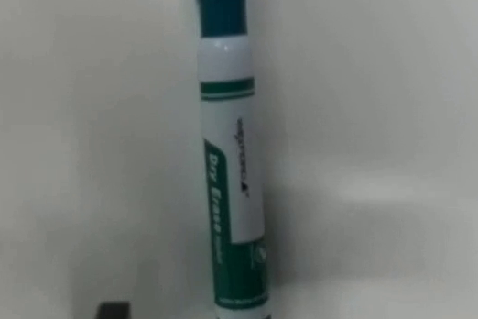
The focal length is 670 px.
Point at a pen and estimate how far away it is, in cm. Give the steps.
Position in the image: (233, 157)
Endpoints: (201, 125), (259, 121)
Size in pixels = √((259 - 201)² + (125 - 121)²) = 58 px
Real size ≈ 1.9 cm
Distance from the camera = focal length · real size / size in pixels = 670 · 1.9 / 58 = 21.9 cm
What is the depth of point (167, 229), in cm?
23.9
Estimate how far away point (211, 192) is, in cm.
22.2
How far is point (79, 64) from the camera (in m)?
0.218
